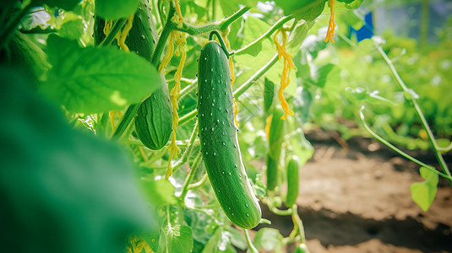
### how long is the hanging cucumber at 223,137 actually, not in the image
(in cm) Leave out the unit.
17.8

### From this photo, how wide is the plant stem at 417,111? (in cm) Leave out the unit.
0.6

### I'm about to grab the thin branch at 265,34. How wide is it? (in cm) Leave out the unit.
0.6

